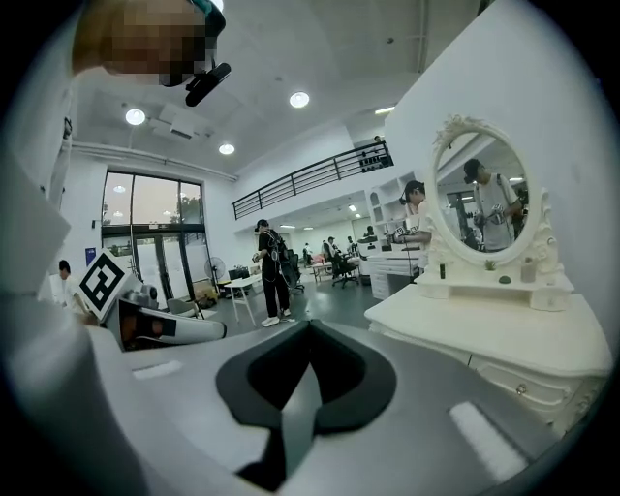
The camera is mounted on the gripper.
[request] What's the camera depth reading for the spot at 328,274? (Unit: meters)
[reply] 4.5
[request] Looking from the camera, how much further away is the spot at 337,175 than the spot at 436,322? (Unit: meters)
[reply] 3.6
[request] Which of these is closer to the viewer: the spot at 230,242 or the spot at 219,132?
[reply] spot at 219,132
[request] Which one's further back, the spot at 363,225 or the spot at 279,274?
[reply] spot at 363,225
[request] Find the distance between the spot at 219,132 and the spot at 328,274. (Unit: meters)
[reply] 5.6
